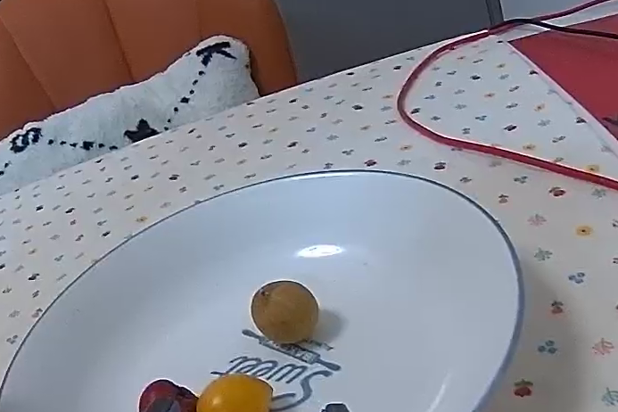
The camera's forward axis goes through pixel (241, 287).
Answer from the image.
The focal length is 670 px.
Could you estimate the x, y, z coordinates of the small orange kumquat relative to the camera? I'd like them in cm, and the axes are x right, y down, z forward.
-0.5, 5.4, 23.4
